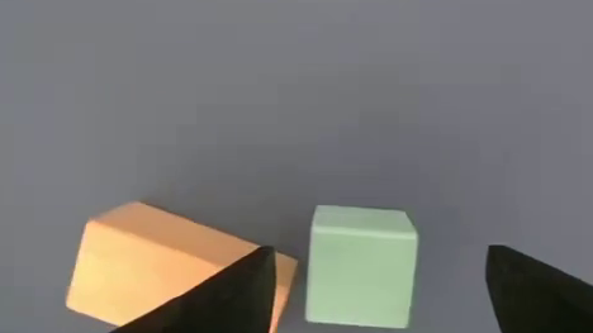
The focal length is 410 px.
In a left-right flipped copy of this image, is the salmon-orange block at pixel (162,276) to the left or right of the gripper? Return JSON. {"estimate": "right"}
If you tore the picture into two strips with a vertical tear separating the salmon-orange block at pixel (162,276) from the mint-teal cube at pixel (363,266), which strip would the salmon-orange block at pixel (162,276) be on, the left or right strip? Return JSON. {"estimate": "left"}
